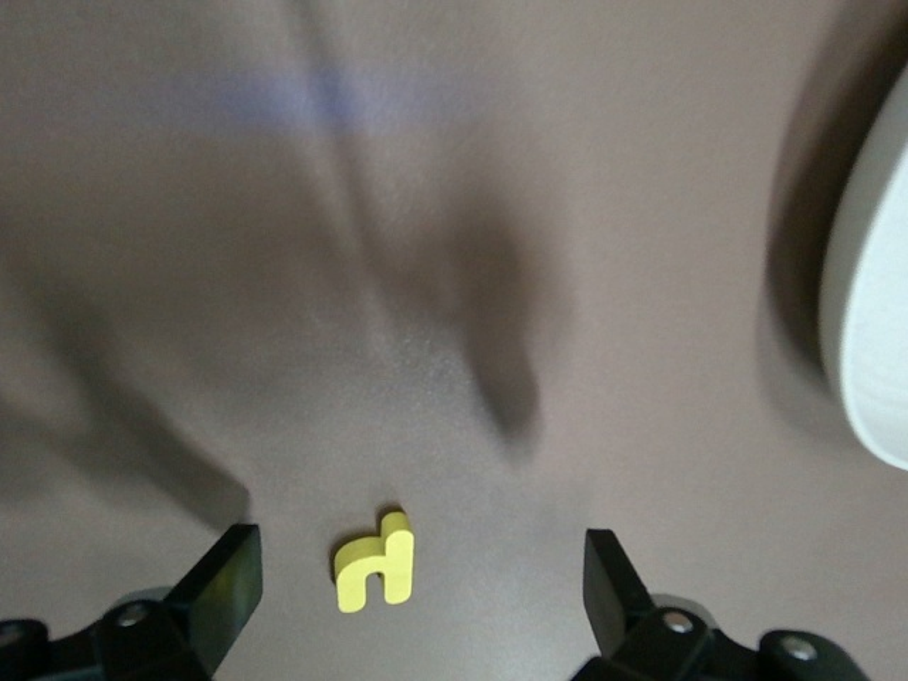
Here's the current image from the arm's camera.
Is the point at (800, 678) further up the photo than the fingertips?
no

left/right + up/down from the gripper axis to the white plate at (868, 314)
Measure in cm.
13.9 centimetres to the right / 7.2 centimetres up

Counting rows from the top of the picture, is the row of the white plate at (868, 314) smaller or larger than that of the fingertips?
smaller

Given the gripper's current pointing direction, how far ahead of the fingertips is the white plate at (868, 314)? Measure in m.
0.013 metres

